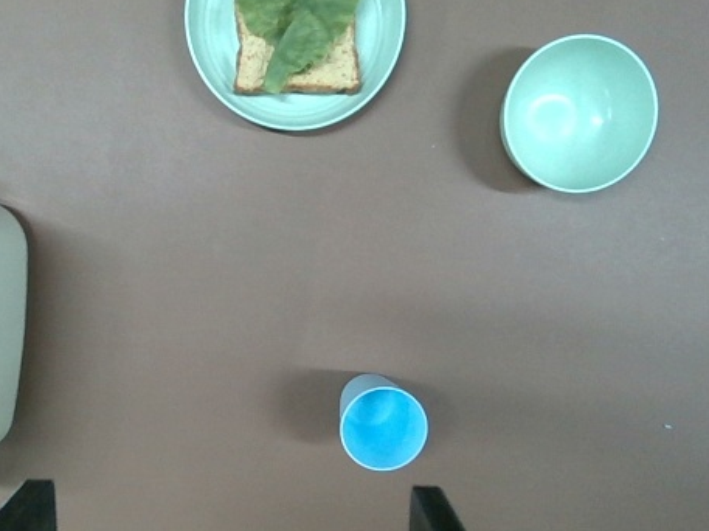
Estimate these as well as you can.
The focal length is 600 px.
In the camera image, if the gripper moves a little to the left, is it moving toward or away from the cup located at column 382, row 419? away from
Which direction in the camera image, left or right, would you advise sending the gripper so it ends up nearer the cup located at column 382, row 419? right
